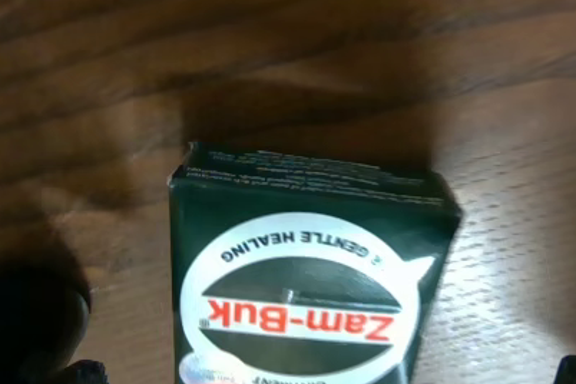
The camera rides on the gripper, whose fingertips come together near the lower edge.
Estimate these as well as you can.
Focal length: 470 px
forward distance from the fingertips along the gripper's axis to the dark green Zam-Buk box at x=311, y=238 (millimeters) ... 16
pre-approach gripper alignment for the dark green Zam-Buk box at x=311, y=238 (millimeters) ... left 1, up 25
